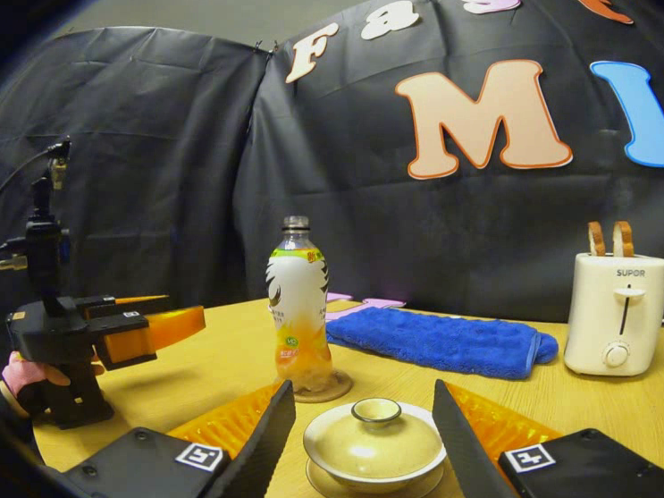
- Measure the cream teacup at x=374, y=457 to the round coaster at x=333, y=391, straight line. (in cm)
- Roughly 20 centimetres in a straight line.
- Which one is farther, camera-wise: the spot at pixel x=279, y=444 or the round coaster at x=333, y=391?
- Looks like the round coaster at x=333, y=391.
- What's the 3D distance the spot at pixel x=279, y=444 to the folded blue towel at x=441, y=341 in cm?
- My estimate is 34 centimetres.
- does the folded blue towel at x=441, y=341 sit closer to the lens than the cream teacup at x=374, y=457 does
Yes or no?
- no
